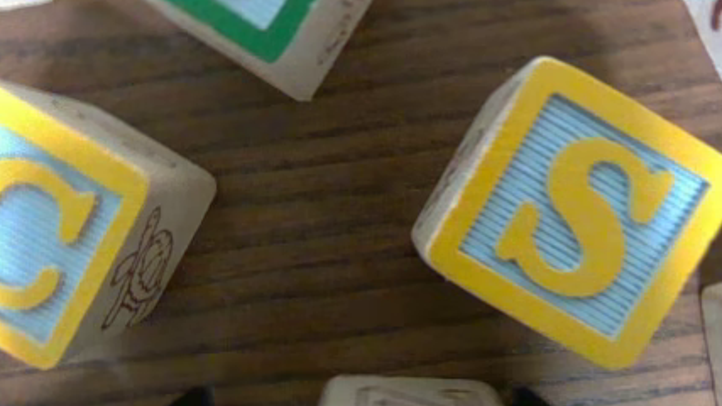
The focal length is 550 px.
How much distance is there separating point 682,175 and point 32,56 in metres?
0.107

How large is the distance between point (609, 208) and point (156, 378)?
3.24 inches

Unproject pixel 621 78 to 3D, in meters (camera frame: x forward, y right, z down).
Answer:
(0.096, 0.045, -0.022)

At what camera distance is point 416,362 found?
0.324ft

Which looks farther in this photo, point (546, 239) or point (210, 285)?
point (210, 285)

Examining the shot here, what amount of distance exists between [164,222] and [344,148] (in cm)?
3.4

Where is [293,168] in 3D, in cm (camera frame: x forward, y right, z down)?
(9.9, -1.2, -0.6)

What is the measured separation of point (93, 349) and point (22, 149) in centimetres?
4.7

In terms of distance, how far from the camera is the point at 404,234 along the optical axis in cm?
9.8

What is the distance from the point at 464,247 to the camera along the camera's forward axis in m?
0.069

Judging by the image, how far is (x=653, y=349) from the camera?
0.097 m

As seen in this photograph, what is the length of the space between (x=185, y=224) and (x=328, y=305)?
1.14 inches

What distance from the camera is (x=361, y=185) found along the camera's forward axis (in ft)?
0.322

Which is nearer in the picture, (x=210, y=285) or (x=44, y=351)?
(x=44, y=351)

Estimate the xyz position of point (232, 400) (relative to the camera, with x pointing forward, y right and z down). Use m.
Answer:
(0.100, -0.024, 0.036)

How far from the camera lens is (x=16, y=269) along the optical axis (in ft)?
0.227

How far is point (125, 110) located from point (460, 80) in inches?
2.37

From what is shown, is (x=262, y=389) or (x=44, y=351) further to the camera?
(x=262, y=389)

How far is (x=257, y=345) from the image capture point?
3.91 inches

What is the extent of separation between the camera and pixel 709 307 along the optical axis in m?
0.095

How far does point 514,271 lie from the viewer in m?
0.068
